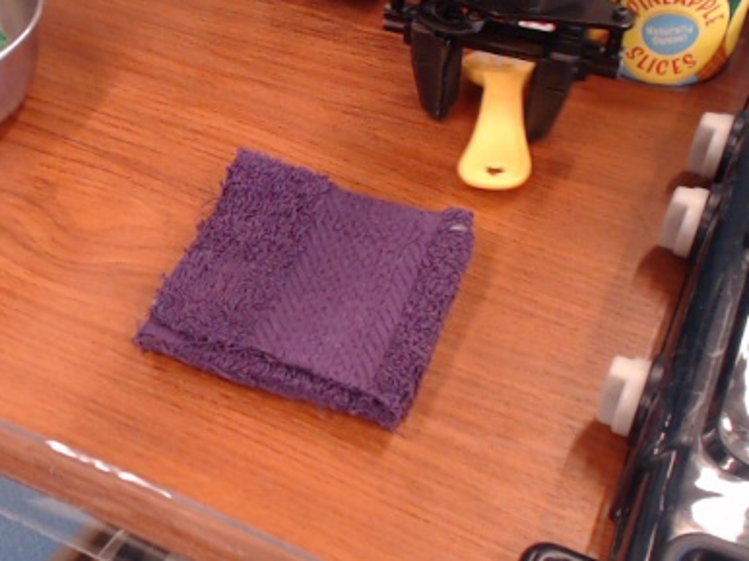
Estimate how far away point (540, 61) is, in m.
0.482
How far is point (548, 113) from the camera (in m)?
0.499
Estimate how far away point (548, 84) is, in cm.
48.8
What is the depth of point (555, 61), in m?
0.479
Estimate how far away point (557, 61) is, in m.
0.479
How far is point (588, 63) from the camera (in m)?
0.484
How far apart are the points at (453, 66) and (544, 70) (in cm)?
5.4
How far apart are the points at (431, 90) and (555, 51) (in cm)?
5.9
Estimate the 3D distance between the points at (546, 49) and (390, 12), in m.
0.068
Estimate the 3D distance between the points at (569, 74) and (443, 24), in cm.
5.8
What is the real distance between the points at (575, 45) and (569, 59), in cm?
0.8
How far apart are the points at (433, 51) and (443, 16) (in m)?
0.015
